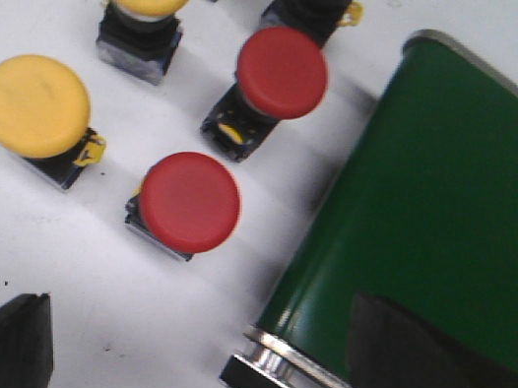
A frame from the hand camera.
Question: In an unmirrored copy of the camera image, which side of the yellow button at column 32, row 97 would the red button at column 188, row 194 appear on: left or right?
Answer: Right.

Question: If the camera image were flipped horizontally, on which side of the red button at column 188, row 194 would the yellow button at column 32, row 97 appear, left or right?
Answer: Right.

Question: If fog creeps into the image from the bottom edge, which of the yellow button at column 32, row 97 or the red button at column 188, row 194 is swallowed first?
Answer: The red button.

